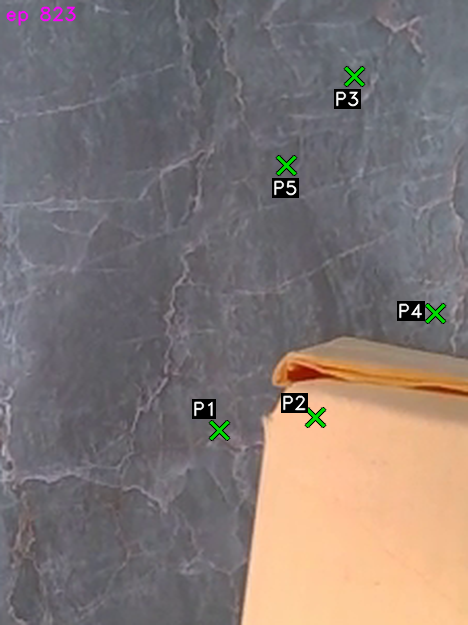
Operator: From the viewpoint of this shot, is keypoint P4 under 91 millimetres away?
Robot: no
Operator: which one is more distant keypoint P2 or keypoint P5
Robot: keypoint P5
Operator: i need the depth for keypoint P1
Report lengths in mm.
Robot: 205 millimetres
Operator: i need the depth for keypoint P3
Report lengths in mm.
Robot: 201 millimetres
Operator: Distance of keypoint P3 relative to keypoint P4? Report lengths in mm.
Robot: 61 millimetres
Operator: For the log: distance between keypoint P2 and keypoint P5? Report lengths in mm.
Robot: 120 millimetres
